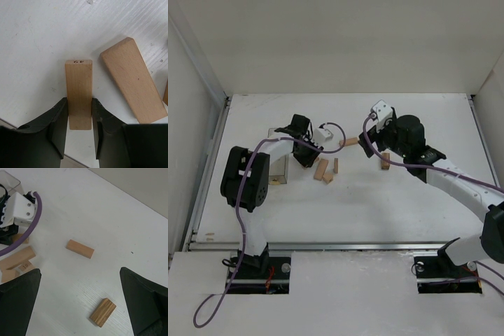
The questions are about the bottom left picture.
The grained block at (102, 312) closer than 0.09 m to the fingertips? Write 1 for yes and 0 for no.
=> 0
